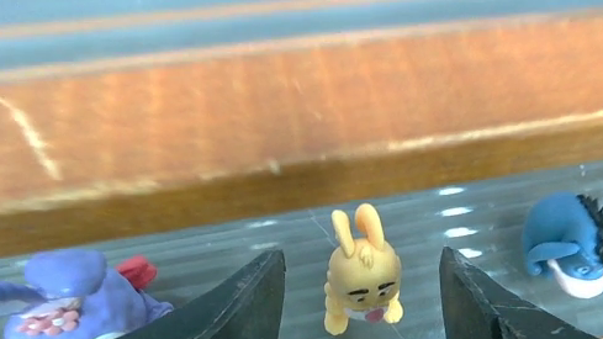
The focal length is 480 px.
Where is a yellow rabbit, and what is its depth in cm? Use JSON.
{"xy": [360, 287], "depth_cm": 14.8}
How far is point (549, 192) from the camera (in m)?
0.232
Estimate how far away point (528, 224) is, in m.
0.193
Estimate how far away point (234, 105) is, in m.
0.055
